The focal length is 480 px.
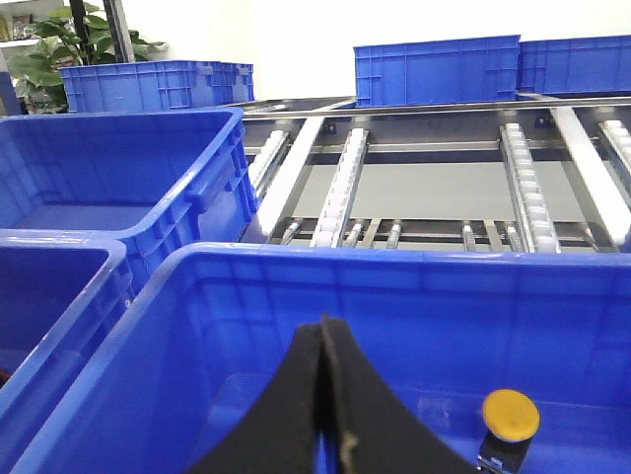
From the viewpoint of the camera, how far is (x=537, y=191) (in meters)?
0.750

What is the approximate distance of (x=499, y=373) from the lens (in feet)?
1.415

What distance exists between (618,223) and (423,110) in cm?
50.8

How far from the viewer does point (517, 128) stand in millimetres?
964

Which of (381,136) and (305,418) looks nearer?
(305,418)

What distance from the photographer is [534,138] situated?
0.994m

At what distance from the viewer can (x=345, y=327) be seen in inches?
4.27

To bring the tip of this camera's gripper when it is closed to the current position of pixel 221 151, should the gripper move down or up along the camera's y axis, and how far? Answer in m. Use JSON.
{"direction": "up", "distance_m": 0.128}

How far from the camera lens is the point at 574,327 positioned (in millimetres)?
386

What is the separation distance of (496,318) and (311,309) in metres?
0.155

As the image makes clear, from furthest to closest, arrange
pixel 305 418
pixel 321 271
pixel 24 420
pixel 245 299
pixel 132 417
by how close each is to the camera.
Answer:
1. pixel 245 299
2. pixel 321 271
3. pixel 132 417
4. pixel 24 420
5. pixel 305 418

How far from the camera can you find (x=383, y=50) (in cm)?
136.5

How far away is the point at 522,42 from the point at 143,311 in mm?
1618

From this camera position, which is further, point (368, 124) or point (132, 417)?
point (368, 124)

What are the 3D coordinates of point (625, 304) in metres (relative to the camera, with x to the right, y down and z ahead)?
(0.234, 0.059, 0.366)

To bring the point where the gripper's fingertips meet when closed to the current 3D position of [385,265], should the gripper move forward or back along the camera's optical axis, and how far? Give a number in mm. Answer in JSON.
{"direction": "forward", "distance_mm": 271}

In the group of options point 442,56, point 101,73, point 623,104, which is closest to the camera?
point 623,104

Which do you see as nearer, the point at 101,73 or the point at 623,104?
the point at 623,104

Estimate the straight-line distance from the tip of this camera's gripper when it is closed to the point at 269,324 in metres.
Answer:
0.346

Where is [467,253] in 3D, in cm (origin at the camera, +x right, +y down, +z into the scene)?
(12.1, 2.1, 37.8)

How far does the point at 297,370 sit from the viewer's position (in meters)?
0.089

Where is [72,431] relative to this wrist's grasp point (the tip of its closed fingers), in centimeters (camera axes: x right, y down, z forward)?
(-14.8, 9.2, 17.9)

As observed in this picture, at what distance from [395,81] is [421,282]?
1105 mm

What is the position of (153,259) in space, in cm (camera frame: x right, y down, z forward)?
(-15.9, 3.3, 48.5)

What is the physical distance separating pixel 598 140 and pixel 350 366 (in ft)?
3.356

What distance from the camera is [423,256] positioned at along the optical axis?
38.2 centimetres

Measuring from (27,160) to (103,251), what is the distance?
0.502 m
